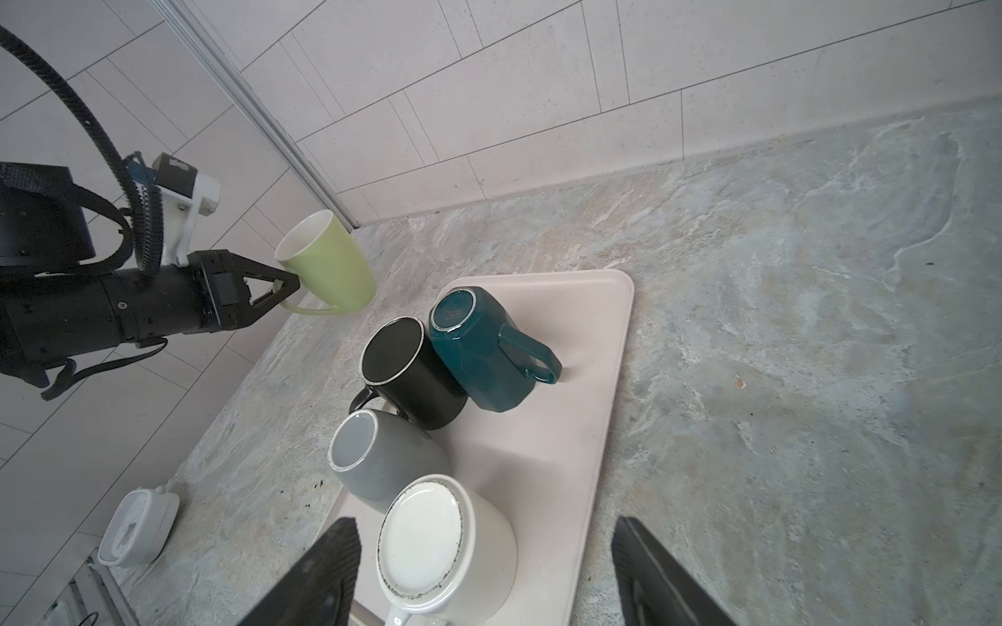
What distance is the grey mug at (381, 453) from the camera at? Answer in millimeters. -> ~294 mm
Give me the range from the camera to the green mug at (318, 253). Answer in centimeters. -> ~40.6 cm
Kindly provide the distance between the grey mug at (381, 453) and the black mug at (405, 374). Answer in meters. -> ~0.071 m
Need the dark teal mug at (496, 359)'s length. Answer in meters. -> ~0.128 m
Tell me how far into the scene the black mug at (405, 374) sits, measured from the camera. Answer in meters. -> ~0.337 m
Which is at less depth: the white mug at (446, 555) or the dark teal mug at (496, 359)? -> the white mug
